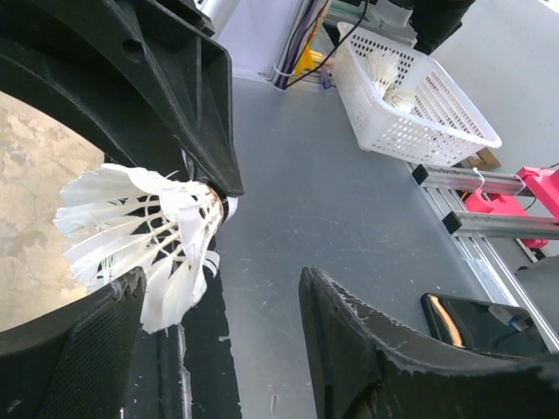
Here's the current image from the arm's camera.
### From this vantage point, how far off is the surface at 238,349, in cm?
36.4 centimetres.

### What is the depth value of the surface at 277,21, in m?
0.693 metres.

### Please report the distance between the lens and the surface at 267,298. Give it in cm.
41.5 centimetres.

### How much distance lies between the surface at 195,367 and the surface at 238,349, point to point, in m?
0.047 metres.

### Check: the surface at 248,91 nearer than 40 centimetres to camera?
No.

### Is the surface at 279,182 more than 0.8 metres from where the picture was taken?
No.

